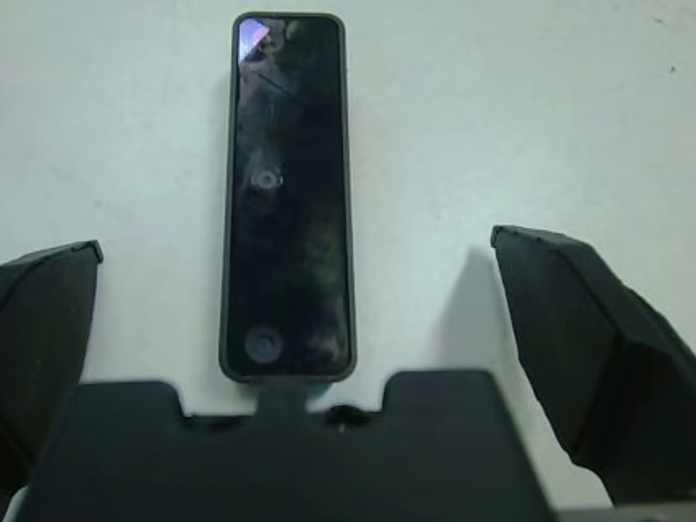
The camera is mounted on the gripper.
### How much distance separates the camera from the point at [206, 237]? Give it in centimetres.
approximately 11.9 centimetres

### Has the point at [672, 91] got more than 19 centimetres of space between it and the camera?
no

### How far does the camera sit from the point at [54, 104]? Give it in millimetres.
approximately 124 millimetres

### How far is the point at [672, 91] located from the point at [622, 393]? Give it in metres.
approximately 0.110 metres

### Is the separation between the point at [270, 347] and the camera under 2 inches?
no

